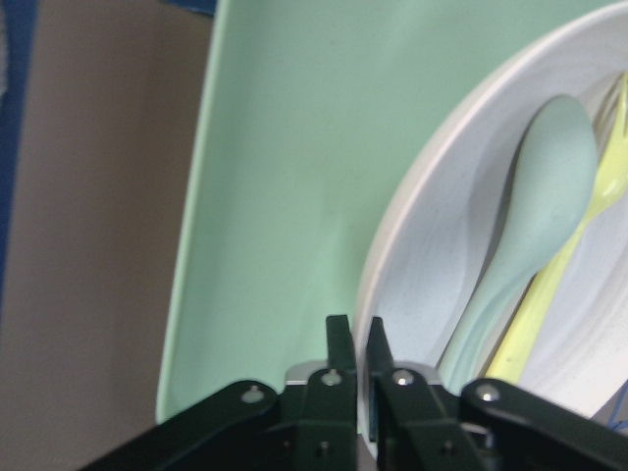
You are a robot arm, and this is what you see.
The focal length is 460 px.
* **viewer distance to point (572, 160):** 16.3 centimetres
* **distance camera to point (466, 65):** 22.4 centimetres
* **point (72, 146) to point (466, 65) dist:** 17.8 centimetres
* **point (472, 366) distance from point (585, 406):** 8.2 centimetres
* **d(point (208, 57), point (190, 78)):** 1.0 centimetres
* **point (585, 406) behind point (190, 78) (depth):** 6.0 centimetres
